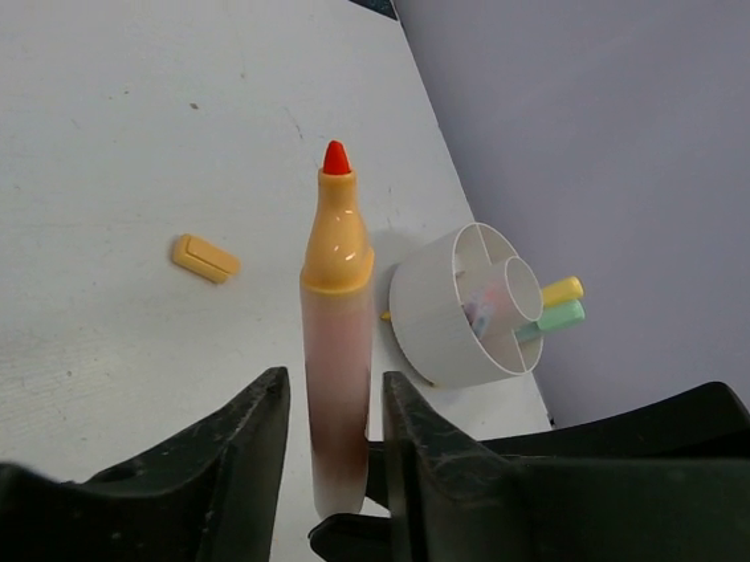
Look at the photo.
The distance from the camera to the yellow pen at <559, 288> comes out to 51.2 cm.
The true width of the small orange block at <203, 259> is 2.4 cm.
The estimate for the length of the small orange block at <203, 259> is 4.7 cm.
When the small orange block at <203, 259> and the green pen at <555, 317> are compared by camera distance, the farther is the green pen.
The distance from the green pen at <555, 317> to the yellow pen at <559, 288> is 3.2 cm.
